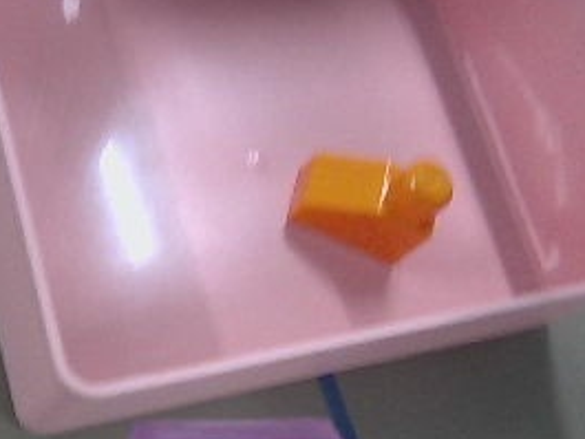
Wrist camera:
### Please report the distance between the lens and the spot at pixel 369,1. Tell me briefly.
Close to 0.60 meters.

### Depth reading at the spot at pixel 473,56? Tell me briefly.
It's roughly 0.62 meters from the lens.

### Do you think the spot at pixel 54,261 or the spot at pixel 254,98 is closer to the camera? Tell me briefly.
The closer one is the spot at pixel 54,261.

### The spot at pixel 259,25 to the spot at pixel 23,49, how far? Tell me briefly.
About 0.13 meters, straight-line.

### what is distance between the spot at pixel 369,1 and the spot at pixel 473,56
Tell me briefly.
Around 0.07 meters, point to point.

